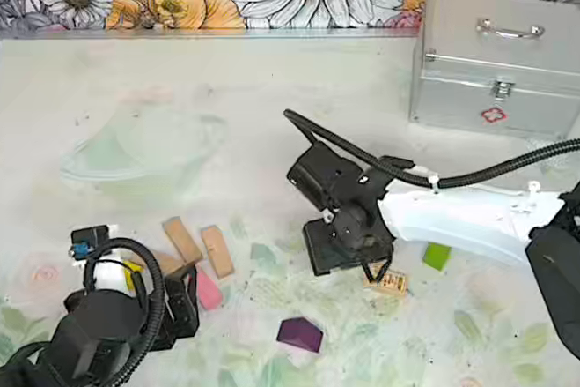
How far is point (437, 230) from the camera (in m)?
0.633
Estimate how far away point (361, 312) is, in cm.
90.7
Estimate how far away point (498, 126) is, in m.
1.112
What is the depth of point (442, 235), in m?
0.633
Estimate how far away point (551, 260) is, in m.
0.495
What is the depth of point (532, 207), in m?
0.555
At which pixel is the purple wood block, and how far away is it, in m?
(302, 332), 0.883 m
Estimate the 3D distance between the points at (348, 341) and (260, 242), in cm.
18.0
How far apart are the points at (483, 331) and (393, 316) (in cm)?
12.0
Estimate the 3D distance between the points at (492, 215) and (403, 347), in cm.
38.7
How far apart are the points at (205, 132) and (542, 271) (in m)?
0.679
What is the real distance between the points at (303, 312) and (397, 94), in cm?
39.5
